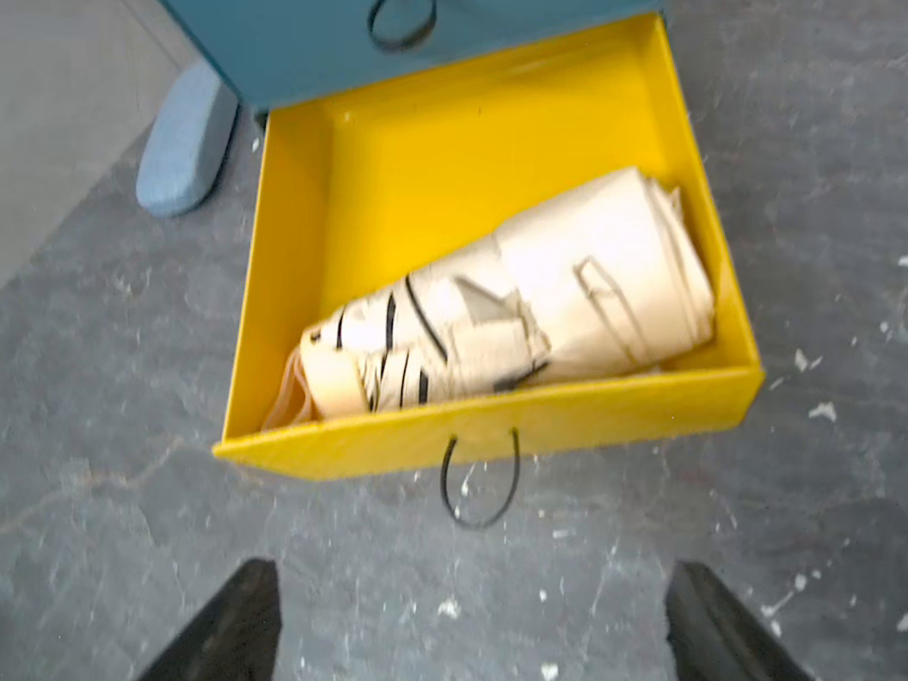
<question>find the forward offset of the cream umbrella located at (535,296) from the fingertips along the gripper's pointing direction
Options: 11.9 cm | 24.7 cm | 17.2 cm | 8.3 cm</question>
<answer>11.9 cm</answer>
<question>Sighting down the gripper, is the cream umbrella located at (535,296) within 5 cm of that line?
Options: No | Yes</question>
<answer>Yes</answer>
